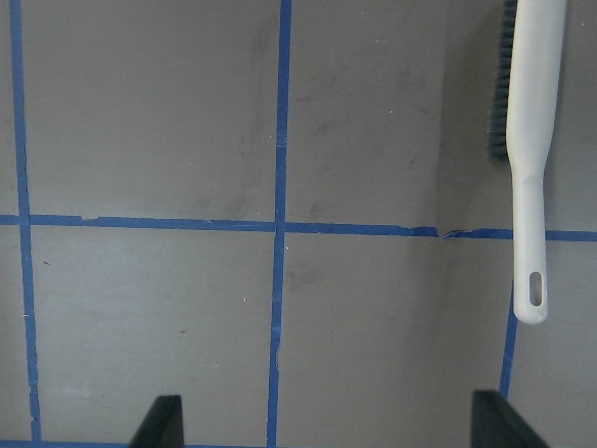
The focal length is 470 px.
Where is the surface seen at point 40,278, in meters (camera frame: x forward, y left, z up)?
(0.459, 0.253, -0.054)

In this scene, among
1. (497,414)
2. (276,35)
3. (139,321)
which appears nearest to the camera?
(497,414)

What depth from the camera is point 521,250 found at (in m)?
0.39

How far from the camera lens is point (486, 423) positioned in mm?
135

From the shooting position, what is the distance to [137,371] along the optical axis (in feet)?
1.57

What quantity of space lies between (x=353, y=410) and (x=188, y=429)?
173 mm

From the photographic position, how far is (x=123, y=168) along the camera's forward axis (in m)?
0.45

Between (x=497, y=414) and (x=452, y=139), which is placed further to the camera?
(x=452, y=139)

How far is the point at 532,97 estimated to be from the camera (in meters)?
0.39

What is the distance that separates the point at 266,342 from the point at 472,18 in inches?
14.20

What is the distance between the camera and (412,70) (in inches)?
17.29

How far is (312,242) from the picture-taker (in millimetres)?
462

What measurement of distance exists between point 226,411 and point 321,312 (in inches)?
5.71

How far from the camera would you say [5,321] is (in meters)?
0.47

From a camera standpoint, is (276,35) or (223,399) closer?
(276,35)

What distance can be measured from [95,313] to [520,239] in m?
0.40

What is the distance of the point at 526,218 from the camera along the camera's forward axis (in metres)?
0.40

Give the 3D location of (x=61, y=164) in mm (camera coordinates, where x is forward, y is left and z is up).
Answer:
(442, 223, 56)

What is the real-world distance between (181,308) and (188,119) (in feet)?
0.60

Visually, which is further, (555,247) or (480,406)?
(555,247)

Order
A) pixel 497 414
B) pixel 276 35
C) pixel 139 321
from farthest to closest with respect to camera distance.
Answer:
1. pixel 139 321
2. pixel 276 35
3. pixel 497 414

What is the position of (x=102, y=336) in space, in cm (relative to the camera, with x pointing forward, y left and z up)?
(47.0, 19.7, -11.2)

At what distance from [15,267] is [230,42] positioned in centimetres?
29.9
